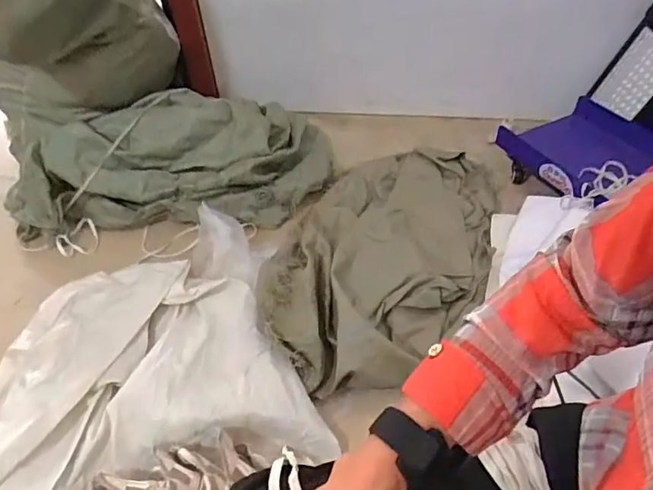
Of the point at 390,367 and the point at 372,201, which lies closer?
the point at 390,367

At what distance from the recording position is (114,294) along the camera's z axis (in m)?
0.96

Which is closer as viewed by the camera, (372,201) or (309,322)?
(309,322)

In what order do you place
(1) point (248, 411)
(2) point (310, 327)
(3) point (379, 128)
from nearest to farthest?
(1) point (248, 411)
(2) point (310, 327)
(3) point (379, 128)

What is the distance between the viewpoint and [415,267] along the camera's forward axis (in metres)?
1.04

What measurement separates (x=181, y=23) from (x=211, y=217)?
61.6 cm

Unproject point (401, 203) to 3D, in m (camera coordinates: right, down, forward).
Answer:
(0.181, -0.099, 1.208)

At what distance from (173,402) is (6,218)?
76.0 centimetres

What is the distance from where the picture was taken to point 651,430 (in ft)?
0.78

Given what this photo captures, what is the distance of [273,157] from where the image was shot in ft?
3.97

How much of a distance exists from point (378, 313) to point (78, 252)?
2.257 ft

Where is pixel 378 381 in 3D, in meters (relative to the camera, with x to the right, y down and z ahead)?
(0.086, 0.225, 0.832)

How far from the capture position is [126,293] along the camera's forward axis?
0.96 m

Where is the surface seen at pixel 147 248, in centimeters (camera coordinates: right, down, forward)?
(-42.0, 0.8, 120.4)

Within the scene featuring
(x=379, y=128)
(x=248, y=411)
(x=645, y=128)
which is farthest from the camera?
(x=379, y=128)

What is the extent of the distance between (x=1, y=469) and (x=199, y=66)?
1.10m

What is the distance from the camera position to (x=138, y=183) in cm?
119.2

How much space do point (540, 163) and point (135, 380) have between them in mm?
1051

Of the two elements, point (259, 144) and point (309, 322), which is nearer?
point (309, 322)

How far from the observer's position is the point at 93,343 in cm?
88.7

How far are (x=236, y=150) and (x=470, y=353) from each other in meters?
0.97

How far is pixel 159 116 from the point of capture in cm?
120.8

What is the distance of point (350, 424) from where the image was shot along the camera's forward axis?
830mm
